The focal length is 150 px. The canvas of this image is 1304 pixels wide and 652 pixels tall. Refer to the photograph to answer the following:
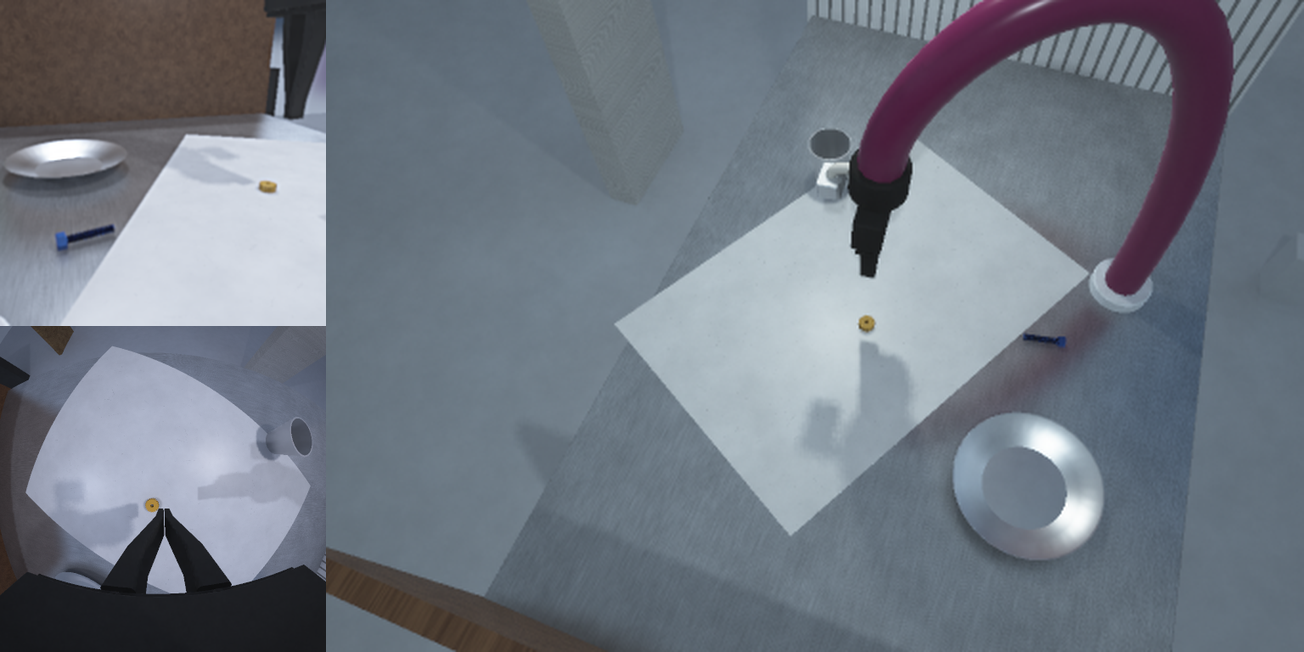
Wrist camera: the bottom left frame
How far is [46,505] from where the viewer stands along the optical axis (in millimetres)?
280

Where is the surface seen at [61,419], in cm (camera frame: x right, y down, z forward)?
(-22.4, -15.5, 25.7)

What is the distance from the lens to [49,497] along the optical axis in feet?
0.910

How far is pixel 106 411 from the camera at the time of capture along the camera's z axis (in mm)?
257

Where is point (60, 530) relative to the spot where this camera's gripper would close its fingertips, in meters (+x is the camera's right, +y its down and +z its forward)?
(-0.239, 0.065, 0.119)

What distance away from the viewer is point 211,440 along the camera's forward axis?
26.3cm

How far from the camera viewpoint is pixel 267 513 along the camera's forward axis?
0.280 meters

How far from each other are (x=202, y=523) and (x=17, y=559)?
605 millimetres

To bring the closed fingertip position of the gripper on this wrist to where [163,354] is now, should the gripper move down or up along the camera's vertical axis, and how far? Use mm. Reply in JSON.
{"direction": "up", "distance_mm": 329}

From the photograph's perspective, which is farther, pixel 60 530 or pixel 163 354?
pixel 60 530

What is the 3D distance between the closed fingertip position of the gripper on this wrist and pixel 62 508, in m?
0.249

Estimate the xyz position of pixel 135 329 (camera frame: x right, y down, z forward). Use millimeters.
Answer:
(-300, -1761, 972)

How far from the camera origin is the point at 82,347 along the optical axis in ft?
3.260

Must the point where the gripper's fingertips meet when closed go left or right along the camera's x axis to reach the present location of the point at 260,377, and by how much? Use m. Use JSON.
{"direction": "right", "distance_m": 0.235}

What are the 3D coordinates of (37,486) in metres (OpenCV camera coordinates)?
(-0.299, -0.007, 0.275)

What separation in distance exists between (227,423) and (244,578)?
1.206 feet

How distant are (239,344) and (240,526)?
197.8cm

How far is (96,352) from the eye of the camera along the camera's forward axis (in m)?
1.013

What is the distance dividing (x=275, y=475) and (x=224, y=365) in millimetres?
274

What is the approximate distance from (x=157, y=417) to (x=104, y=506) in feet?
0.650

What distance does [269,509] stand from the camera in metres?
0.279

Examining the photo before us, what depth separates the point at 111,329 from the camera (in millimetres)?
965

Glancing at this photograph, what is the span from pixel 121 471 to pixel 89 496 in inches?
3.26
